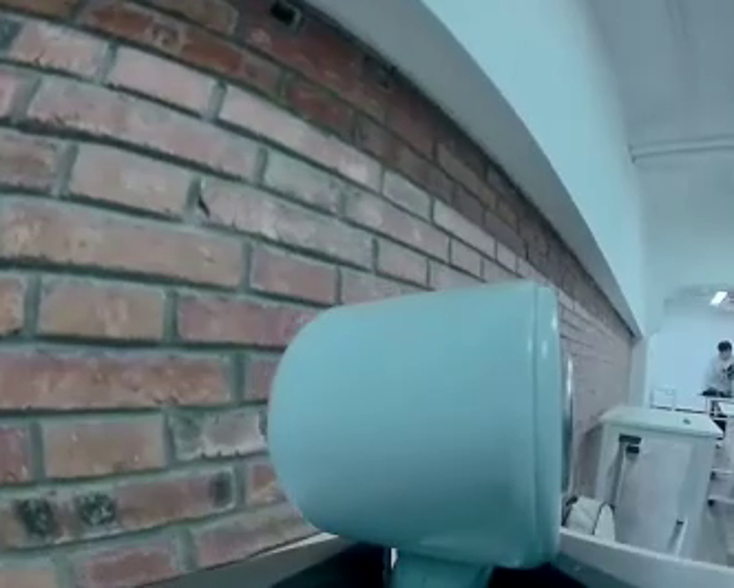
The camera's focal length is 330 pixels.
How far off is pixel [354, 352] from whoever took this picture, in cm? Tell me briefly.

The distance between the lens and pixel [354, 352] is 7.3 cm.

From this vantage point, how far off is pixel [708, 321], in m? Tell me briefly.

Along the camera's viewing axis, pixel [708, 321] is 2.930 m out.

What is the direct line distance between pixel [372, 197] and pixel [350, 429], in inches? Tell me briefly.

Measured in 3D, the distance from pixel [372, 197] to pixel [350, 429] is 17.6 in.

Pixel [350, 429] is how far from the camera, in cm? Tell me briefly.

The z-distance from the camera to pixel [350, 429] is 6.5 cm.

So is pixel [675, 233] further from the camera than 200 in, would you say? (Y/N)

N

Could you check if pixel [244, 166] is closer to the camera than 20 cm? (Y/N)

N

